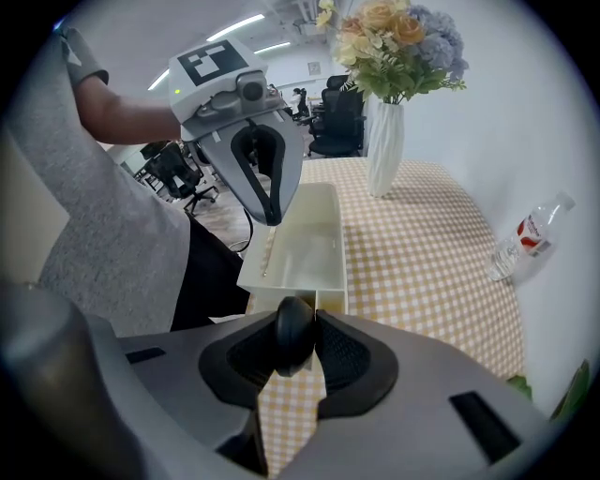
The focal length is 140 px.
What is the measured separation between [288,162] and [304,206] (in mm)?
156

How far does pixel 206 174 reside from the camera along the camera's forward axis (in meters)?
2.20

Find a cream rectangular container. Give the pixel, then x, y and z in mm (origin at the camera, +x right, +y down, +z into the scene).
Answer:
[314,246], at (27, 8, 278)

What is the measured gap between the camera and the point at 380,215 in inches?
11.45

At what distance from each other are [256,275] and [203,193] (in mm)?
2434

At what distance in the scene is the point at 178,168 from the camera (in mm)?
1351

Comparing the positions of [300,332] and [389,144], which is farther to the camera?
[389,144]

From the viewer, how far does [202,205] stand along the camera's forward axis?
1.94 metres

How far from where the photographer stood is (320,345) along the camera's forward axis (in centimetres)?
9.0

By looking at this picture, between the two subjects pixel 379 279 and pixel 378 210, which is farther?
pixel 378 210

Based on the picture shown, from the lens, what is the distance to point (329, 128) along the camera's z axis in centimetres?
140.5

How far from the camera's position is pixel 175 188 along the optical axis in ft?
4.78

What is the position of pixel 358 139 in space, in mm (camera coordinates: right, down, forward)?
(649, -1155, 1323)

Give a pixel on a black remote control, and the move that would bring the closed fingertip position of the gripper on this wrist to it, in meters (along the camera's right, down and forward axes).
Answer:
(292,346), offset (0.002, 0.009, -0.033)

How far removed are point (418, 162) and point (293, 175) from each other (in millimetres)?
573

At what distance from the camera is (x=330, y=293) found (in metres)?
0.13

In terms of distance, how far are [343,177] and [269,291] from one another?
386mm

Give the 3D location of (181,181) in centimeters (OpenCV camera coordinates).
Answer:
(-155.0, -79.0, 144.2)

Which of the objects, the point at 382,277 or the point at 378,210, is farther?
the point at 378,210

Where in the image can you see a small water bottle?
(525, 236)
